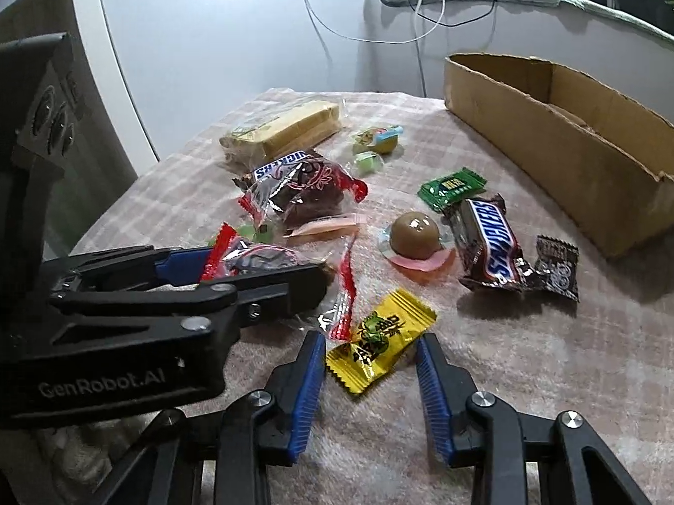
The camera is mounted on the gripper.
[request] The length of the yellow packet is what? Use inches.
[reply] Roughly 1.9 inches
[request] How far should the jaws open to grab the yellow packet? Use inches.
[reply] Roughly 0.8 inches
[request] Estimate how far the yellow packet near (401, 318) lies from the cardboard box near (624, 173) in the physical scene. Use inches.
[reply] Roughly 5.3 inches
